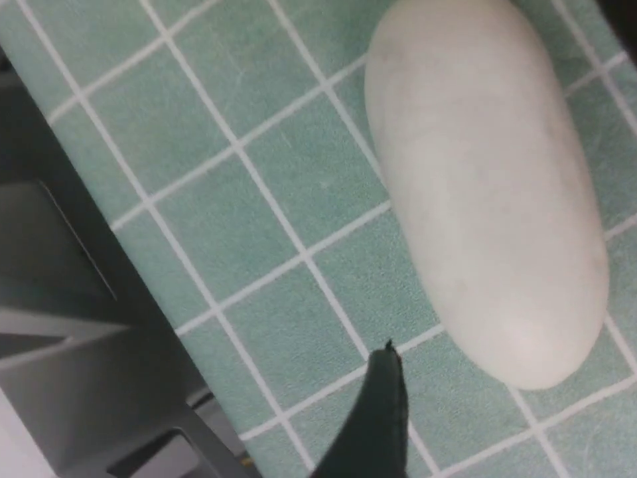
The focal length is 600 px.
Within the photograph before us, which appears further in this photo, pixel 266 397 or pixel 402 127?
pixel 266 397

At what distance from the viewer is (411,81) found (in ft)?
0.54

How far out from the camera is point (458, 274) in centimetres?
16.5

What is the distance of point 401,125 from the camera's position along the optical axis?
167 millimetres

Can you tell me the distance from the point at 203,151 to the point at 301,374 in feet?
0.30

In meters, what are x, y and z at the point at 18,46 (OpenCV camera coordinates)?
(-0.113, -0.073, 0.234)

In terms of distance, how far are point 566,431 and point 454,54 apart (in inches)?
5.37

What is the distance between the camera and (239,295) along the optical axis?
8.96 inches

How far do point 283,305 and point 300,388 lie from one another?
0.03 meters

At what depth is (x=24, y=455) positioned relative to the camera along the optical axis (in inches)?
14.68

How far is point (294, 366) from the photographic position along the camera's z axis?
0.23 metres

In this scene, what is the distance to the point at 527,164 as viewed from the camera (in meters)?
0.16

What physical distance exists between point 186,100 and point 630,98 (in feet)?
0.51

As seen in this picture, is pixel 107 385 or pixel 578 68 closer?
pixel 578 68

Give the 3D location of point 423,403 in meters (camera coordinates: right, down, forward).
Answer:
(0.038, 0.060, 0.218)

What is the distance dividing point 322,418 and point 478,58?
0.14 metres

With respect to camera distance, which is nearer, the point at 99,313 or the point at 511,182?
the point at 511,182

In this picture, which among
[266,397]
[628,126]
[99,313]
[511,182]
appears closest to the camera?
[511,182]

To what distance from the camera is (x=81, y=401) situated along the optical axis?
0.40 meters

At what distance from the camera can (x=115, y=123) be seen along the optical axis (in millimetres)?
230

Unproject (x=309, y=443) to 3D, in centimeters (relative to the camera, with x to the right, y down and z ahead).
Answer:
(-0.3, 7.8, 22.8)

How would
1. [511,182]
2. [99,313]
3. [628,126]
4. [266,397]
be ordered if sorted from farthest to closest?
[99,313], [266,397], [628,126], [511,182]

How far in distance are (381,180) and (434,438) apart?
9.6cm
